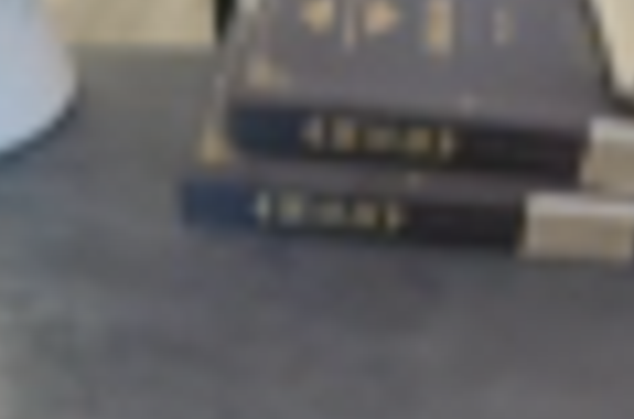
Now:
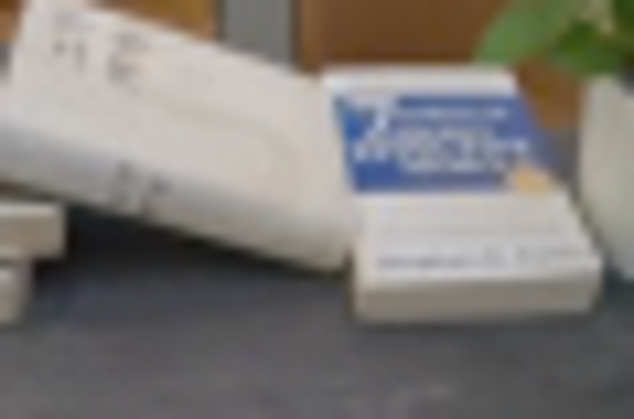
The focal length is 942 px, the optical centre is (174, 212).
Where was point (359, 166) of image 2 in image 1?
out of view
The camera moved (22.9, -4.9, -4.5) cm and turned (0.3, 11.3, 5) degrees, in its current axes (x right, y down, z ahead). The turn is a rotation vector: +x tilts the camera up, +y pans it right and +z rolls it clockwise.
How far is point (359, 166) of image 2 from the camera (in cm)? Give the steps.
Same point in image 1: out of view, so can't triangulate
Depth: about 56.7 cm
